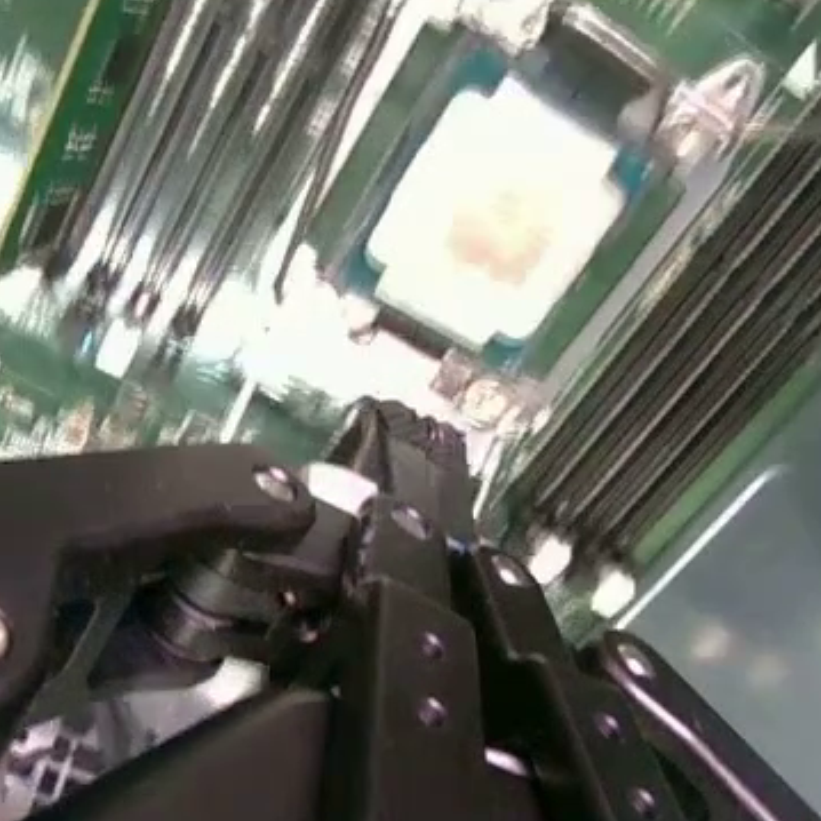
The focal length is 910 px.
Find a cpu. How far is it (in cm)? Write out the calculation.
Pixel: (508, 200)
Endpoints: (430, 318), (562, 115)
Size in the image = √((562 - 430)² + (318 - 115)²) = 242 px
True size ≈ 4.9 cm
Distance = focal length · true size / size in the image = 910 · 4.9 / 242 = 18.4 cm
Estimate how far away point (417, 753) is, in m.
0.076
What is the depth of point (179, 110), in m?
0.184
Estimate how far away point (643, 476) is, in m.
0.228
